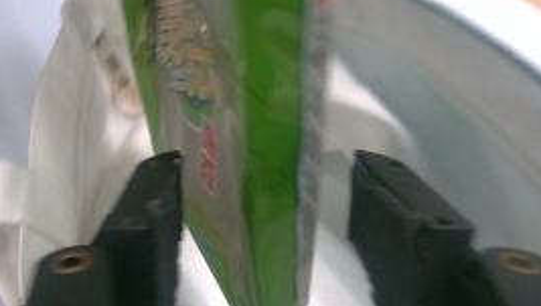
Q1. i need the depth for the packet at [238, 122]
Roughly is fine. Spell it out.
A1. ninety-one millimetres

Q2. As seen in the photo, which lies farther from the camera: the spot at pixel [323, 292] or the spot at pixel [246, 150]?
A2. the spot at pixel [323, 292]

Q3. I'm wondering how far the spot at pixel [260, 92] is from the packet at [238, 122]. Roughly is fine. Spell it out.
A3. nine millimetres

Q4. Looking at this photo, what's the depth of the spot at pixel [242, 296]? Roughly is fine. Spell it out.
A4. one hundred twenty-six millimetres

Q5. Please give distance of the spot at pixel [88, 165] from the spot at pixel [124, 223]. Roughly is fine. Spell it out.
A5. one hundred forty-one millimetres

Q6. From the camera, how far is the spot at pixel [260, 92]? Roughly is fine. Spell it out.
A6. eighty-five millimetres

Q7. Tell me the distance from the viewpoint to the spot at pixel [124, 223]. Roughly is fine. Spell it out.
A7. seventy-six millimetres

